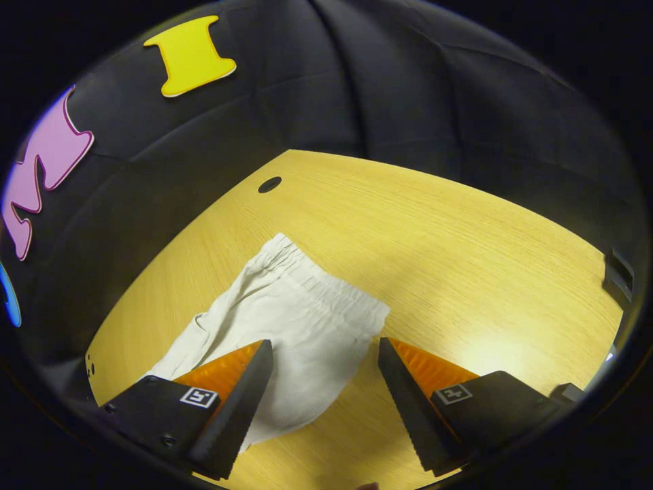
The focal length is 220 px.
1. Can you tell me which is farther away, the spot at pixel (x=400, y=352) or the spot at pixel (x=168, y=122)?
spot at pixel (x=168, y=122)
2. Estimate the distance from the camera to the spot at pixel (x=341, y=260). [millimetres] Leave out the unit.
223
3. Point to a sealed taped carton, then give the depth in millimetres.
Not in frame.
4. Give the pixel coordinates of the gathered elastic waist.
(x=323, y=282)
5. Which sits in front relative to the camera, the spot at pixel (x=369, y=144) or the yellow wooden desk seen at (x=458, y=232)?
yellow wooden desk seen at (x=458, y=232)
